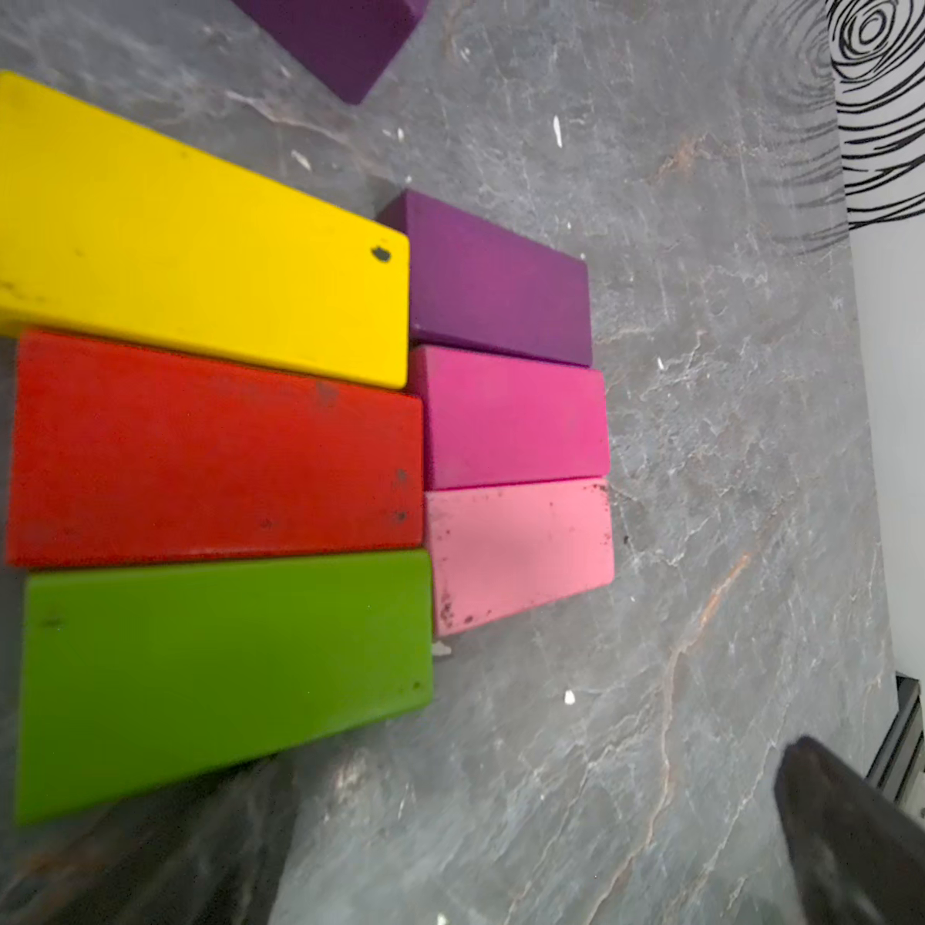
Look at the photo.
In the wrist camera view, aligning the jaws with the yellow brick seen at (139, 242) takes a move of 0.06 metres to the left and 0.08 metres up.
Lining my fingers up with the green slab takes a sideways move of 0.05 metres to the left.
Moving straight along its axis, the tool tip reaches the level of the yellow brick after 0.02 metres.
